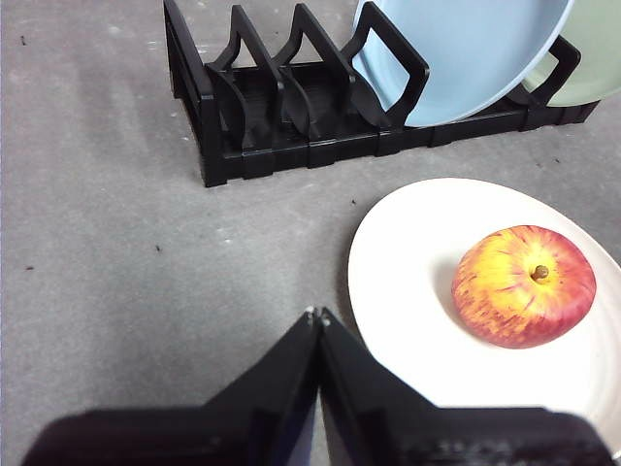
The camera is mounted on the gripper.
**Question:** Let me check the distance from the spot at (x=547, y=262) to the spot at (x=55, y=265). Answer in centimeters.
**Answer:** 28.7 centimeters

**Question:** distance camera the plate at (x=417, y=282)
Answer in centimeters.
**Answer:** 30.2 centimeters

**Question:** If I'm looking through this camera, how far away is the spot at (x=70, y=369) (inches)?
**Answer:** 9.2 inches

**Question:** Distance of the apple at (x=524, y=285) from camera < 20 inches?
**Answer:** Yes

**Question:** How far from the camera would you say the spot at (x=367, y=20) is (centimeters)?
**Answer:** 38.8 centimeters

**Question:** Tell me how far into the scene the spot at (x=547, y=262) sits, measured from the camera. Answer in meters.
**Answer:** 0.249 meters

